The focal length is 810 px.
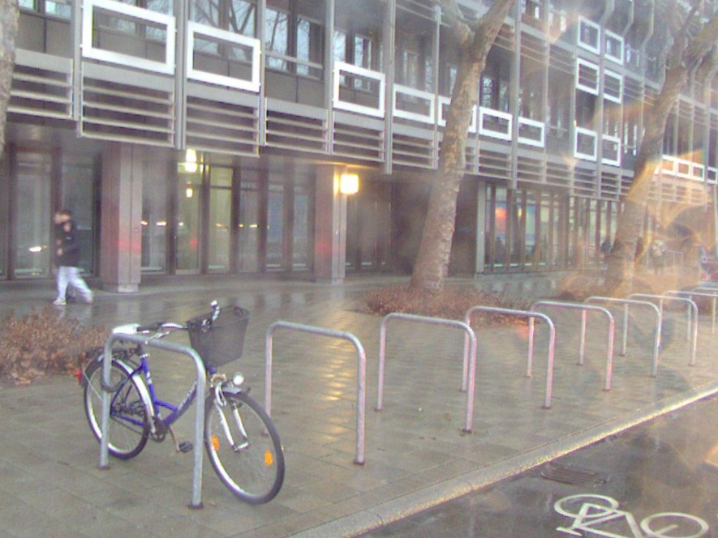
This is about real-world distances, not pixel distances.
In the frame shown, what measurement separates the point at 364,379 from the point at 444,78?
63.0 feet

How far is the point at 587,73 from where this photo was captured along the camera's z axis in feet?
106

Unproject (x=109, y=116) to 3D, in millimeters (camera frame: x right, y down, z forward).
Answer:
(-4528, -2701, 14163)

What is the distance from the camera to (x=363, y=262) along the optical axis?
28288 mm

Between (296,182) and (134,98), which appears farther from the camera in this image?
(296,182)

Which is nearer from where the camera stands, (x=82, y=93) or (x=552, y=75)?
(x=82, y=93)

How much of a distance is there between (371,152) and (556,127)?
48.2 ft

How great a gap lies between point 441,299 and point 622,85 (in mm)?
23354

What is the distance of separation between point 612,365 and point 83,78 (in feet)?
33.8

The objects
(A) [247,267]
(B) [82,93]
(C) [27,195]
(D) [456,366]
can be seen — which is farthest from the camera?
(A) [247,267]

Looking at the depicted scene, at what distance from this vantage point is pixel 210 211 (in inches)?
869

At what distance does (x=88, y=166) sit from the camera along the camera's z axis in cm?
2200

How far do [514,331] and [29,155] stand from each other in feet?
37.1

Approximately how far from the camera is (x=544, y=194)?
35579 millimetres

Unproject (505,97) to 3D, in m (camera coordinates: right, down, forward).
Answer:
(5.34, -6.25, 32.10)

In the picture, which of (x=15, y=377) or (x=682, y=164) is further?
(x=682, y=164)

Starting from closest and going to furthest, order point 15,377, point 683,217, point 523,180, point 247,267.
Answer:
1. point 15,377
2. point 247,267
3. point 523,180
4. point 683,217

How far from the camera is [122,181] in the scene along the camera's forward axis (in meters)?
16.2

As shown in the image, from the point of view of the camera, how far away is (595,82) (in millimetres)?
32837

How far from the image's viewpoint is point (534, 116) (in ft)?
94.3

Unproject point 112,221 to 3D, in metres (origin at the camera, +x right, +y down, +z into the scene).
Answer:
(-5.16, -0.97, 16.38)

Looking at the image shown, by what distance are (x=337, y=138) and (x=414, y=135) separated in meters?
4.86

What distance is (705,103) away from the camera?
46484mm
